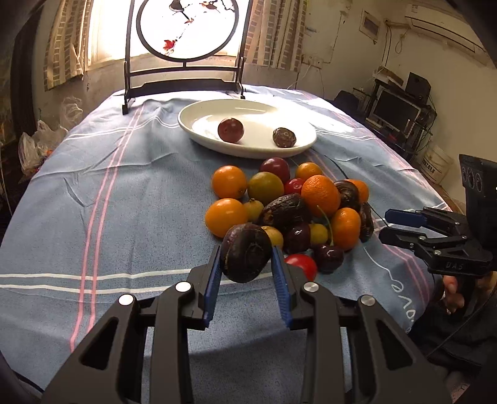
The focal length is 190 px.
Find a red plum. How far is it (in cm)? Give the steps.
Position in the image: (230, 130)
Edge pixels: (218, 124), (242, 136)
Size in the image = sqrt((242 - 218)^2 + (136 - 124)^2) = 27 px
True size: about 4.2 cm
Distance = focal length * true size / size in the image = 190 * 4.2 / 27 = 29.6 cm
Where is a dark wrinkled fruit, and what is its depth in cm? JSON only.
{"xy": [283, 137], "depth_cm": 30.2}
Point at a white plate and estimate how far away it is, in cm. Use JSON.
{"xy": [248, 112], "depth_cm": 41.1}
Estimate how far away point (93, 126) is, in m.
0.30
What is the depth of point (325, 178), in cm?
18.1
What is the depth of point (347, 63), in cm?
112.6
